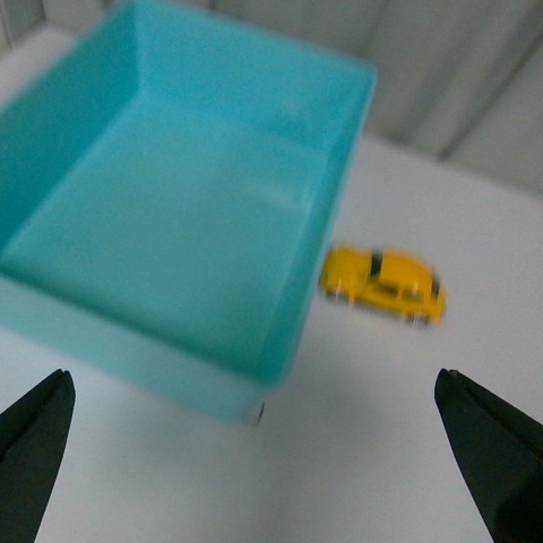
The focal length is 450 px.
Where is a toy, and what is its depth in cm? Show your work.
Location: (384, 283)
Edge pixels: (377, 310), (396, 250)
Apparent span = √((396 - 377)² + (310 - 250)²) = 63 px
True span ≈ 5.1 cm
Depth = focal length × true span / apparent span = 450 × 5.1 / 63 = 36.4 cm
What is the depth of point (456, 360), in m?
0.368
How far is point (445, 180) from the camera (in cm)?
49.8
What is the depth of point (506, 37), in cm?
38.0
